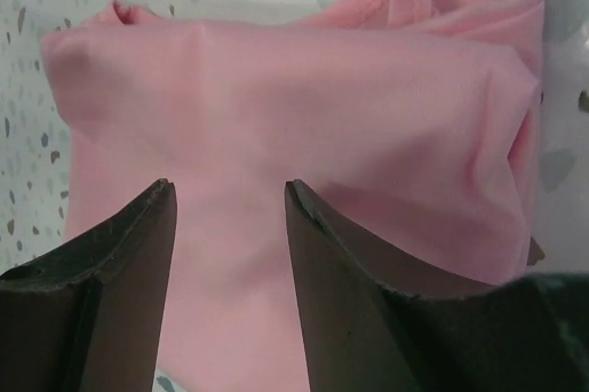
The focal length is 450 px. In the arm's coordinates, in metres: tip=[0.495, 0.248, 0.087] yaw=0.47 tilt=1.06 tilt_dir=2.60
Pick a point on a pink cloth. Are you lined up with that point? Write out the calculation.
Pink cloth: pixel (392, 98)
Going straight down, the gripper lands at: (328, 170)
Gap right in the image: about 0.044 m
Gap up in the image: about 0.028 m
Image right, in the arm's axes = (cos(yaw), sin(yaw)) = (cos(0.47), sin(0.47)) = (0.892, 0.453)
Image up, in the arm's axes = (-sin(yaw), cos(yaw)) = (-0.453, 0.892)
Move = gap right * image right + gap up * image up = 0.044 * (0.892, 0.453) + 0.028 * (-0.453, 0.892) = (0.027, 0.045) m
Target = tip + move = (0.495, 0.248) + (0.027, 0.045) = (0.522, 0.293) m
Length of the move = sqrt(0.027^2 + 0.045^2) = 0.052 m
Lined up (within 0.02 m)? 0.052 >= 0.02, so no
